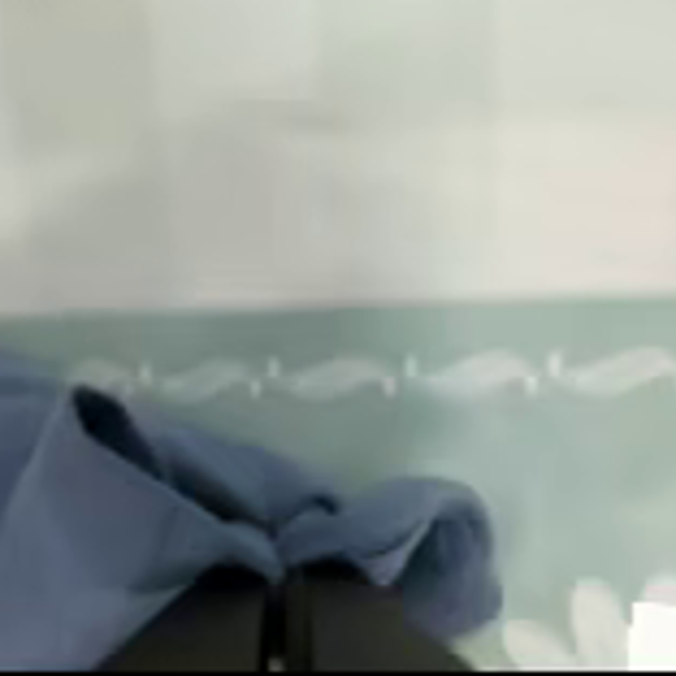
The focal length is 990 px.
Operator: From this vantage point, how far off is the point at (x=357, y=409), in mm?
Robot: 275 mm
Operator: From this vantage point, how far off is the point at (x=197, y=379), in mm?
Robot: 278 mm
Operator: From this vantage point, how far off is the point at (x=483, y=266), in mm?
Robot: 255 mm
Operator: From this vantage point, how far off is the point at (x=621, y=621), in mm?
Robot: 287 mm
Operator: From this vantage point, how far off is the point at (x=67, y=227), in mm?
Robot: 266 mm
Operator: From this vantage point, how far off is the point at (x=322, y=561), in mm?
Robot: 174 mm
